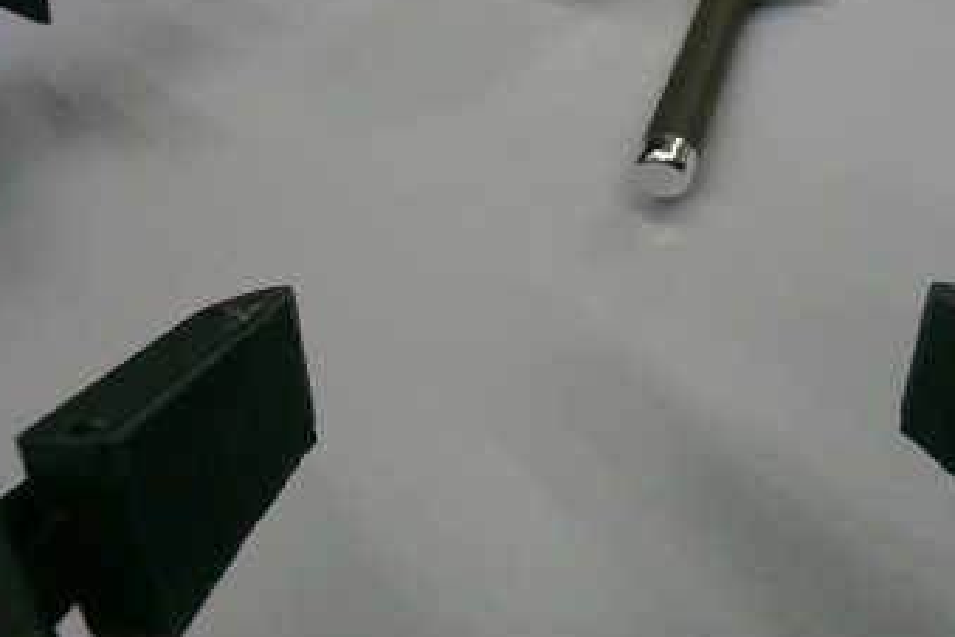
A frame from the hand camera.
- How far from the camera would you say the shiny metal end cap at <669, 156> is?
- 18 centimetres
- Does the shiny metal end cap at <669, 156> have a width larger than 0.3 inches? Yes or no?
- yes
